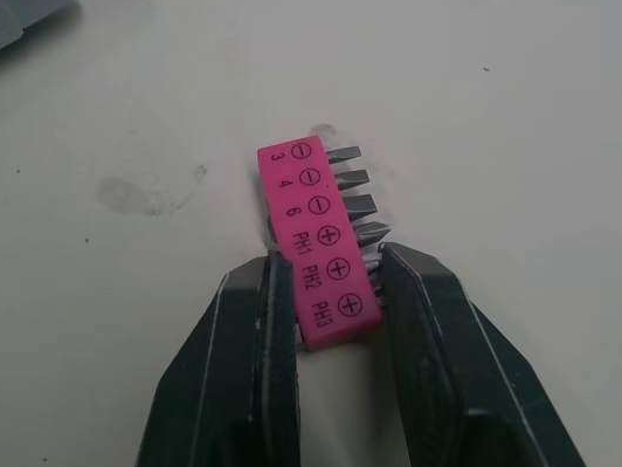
The estimated length of the bit holder seen at (305,201) is five centimetres.
The bit holder seen at (305,201) has a depth from the camera of ten centimetres.
